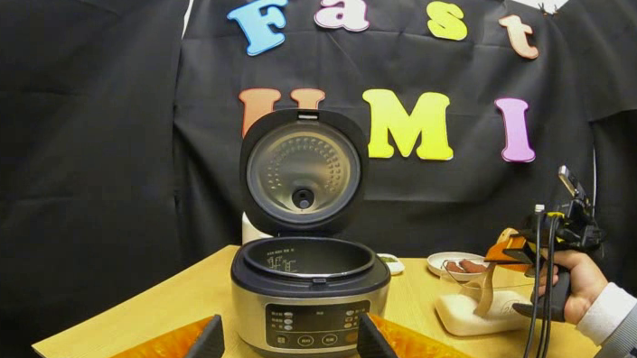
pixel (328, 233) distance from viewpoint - 20.0 in.
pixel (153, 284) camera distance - 33.0 in.
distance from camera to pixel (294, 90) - 39.0 in.
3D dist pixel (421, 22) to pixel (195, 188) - 45.4 in.
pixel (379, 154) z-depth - 37.9 in.
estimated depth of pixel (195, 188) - 38.7 in.
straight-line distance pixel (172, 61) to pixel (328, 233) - 37.1 in.
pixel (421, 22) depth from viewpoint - 37.2 in.
